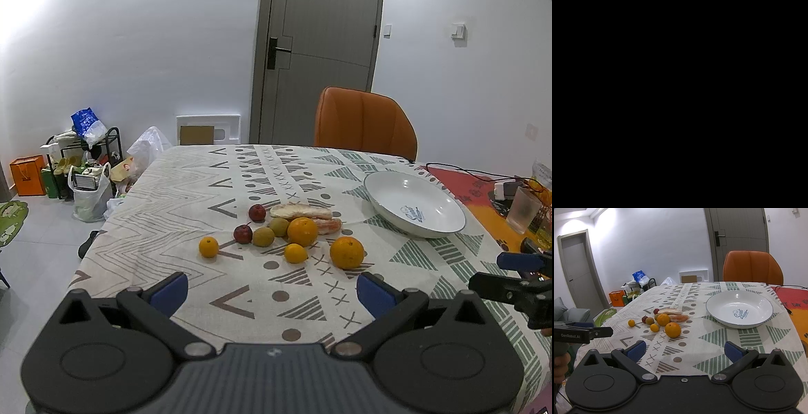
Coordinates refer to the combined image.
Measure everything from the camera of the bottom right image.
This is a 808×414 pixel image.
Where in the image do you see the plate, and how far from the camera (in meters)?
[739,309], 0.360 meters

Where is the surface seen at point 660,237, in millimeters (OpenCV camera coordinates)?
(-323, -1155, 1649)

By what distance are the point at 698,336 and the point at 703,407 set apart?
0.268m

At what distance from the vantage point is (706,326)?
324 mm

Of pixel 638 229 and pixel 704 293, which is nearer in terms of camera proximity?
pixel 704 293

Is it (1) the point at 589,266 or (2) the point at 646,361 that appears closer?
(2) the point at 646,361

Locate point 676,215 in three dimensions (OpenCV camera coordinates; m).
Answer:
(-0.078, -1.409, 1.404)

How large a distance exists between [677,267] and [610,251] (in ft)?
4.995

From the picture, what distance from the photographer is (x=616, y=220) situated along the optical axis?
1602 millimetres

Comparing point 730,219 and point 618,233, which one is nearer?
point 730,219

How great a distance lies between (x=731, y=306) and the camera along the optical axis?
386mm

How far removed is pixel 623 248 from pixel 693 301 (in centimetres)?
215.4

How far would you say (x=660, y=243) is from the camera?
5.604 feet

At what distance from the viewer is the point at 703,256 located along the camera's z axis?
5.413 ft

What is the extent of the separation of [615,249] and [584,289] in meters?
1.088

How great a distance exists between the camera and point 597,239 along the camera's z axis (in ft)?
6.273

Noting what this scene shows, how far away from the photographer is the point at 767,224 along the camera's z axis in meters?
1.019

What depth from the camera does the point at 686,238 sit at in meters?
1.568
